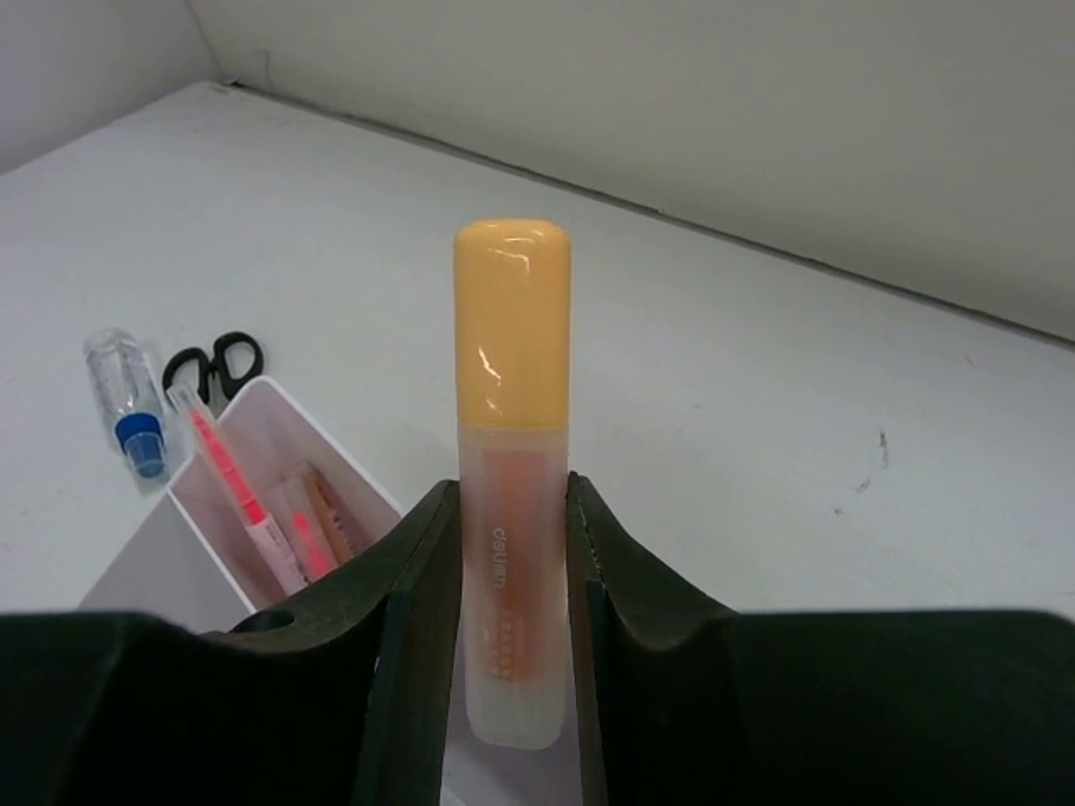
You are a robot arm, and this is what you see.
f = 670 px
What's the depth of the scissors at (210,368) in this frame?
A. 15 centimetres B. 43 centimetres C. 22 centimetres D. 31 centimetres
Answer: B. 43 centimetres
Edge to edge, how wide is the orange highlighter at (513,261)?
A. 9 centimetres B. 2 centimetres C. 4 centimetres D. 1 centimetre
Answer: B. 2 centimetres
What is the true 3D distance from the orange highlighter at (513,261) to the scissors at (210,368)?
A. 37 centimetres B. 20 centimetres C. 128 centimetres D. 68 centimetres
Answer: A. 37 centimetres
What is the maximum extent of the orange highlighter at (513,261)?
A. 11 centimetres B. 8 centimetres
Answer: A. 11 centimetres
